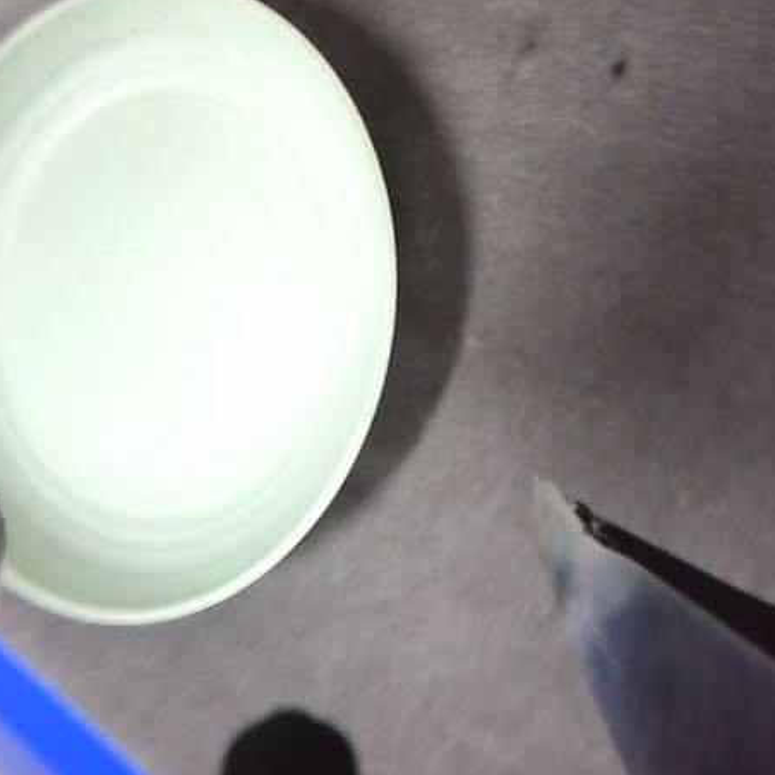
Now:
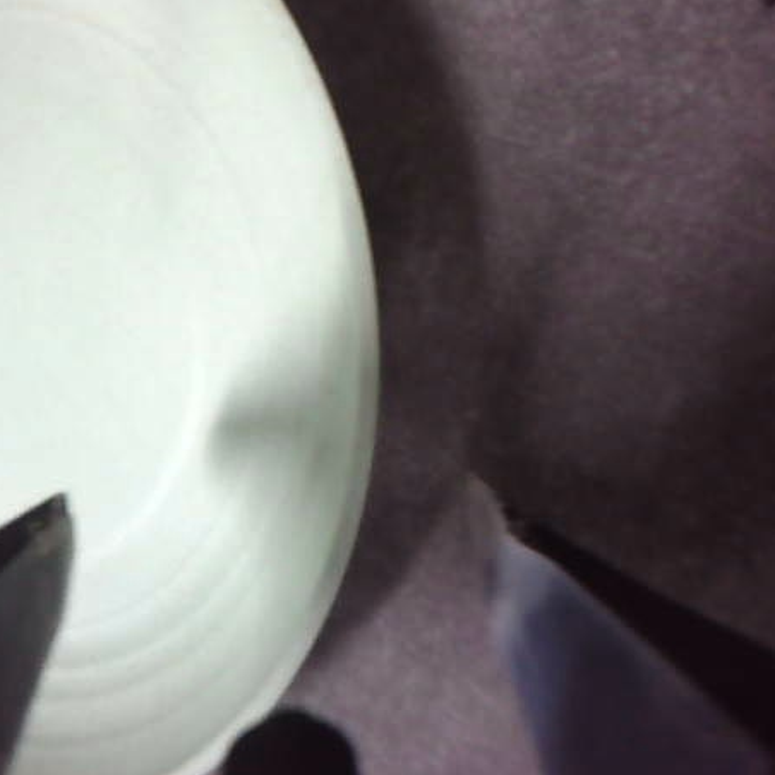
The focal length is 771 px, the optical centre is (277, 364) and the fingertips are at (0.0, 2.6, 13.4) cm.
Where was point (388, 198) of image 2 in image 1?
[406, 198]
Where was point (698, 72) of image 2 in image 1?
[581, 114]
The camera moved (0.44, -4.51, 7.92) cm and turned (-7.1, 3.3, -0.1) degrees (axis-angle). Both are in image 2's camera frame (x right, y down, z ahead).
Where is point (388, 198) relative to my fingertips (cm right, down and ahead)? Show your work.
Match in image 1: (406, 198)
Lens distortion: small
Without the rotation = (406, 198) rotated by (7.1, -3.3, 0.1) degrees = (365, 97)
Parallax in y = 97 - 198 = -101 px
Pixels from centre = 97 - 364 = -267 px
Depth = (focal length × move down - pixels from centre × move ahead) / parallax = (771 × (-4.51) - (-267) × 7.92) / (-101) = (-3477.21 - (-2114.64)) / (-101) = -1362.57 / (-101) = 13.5 cm
Right of the camera = (x - centre x) × depth / focal length = (388 - 277) × 13.5 / 771 = 1.9 cm
Down from the camera = (y - centre y) × depth / focal length = (198 - 364) × 13.5 / 771 = -2.9 cm
Offset = (right, down, depth) - fingertips = (1.9, -2.9, 13.5) - (0.0, 2.6, 13.4) = (1.9, -5.5, 0.1) cm
If I closed now, would that point be between the fingertips? no
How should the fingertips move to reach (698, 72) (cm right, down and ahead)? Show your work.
Match in image 1: (581, 114)
Lens distortion: small
Without the rotation = (581, 114) rotated by (7.1, -3.3, 0.1) degrees = (545, 11)
Parallax in x = 545 - 698 = -153 px
Pixels from centre = 545 - 277 = 268 px
Depth = (focal length × move right - pixels from centre × move ahead) / parallax = (771 × 0.44 - 268 × 7.92) / (-153) = (339.24 - 2122.56) / (-153) = -1783.32 / (-153) = 11.7 cm
Right of the camera = (x - centre x) × depth / focal length = (698 - 277) × 11.7 / 771 = 6.4 cm
Down from the camera = (y - centre y) × depth / focal length = (72 - 364) × 11.7 / 771 = -4.4 cm
Offset = (right, down, depth) - fingertips = (6.4, -4.4, 11.7) - (0.0, 2.6, 13.4) = (6.4, -7.0, -1.7) cm
If I closed now, would that point be between the fingertips? no
